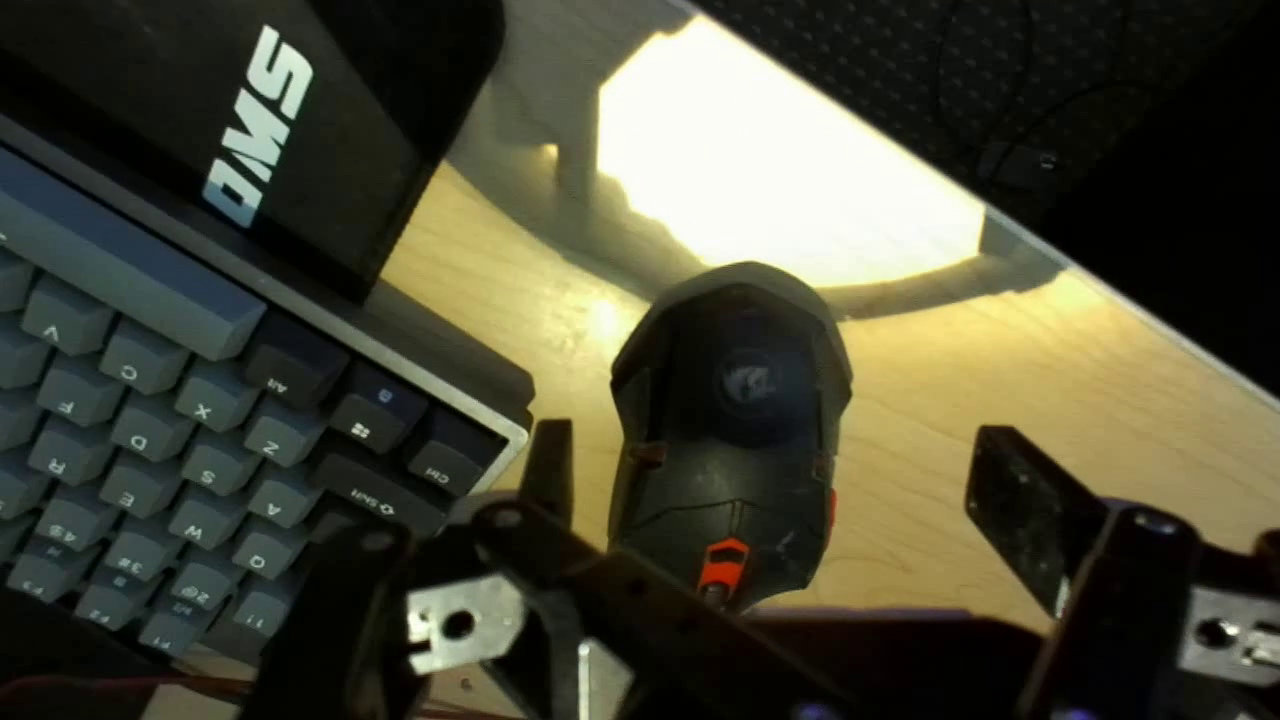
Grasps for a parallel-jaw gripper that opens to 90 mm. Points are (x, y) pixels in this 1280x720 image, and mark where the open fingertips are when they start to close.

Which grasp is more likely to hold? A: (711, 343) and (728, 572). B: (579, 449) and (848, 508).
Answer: B

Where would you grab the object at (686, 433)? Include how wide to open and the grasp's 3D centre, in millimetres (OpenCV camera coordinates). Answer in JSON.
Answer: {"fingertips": [[596, 396], [852, 466]], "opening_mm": 81, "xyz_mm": [26, 20, 216]}

